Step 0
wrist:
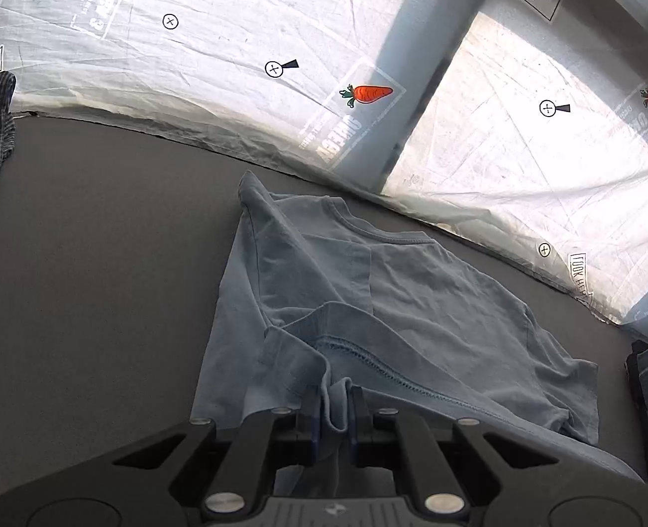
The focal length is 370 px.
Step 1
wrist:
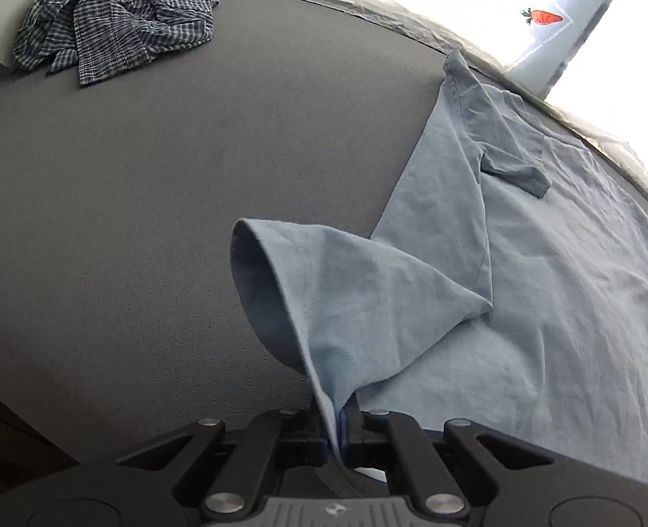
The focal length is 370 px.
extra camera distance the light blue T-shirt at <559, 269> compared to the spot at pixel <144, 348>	114 millimeters
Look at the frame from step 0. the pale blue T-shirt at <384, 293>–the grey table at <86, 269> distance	335 millimeters
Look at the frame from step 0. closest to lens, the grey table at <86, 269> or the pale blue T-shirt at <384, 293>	the grey table
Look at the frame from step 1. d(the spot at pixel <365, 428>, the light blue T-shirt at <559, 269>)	327 millimeters
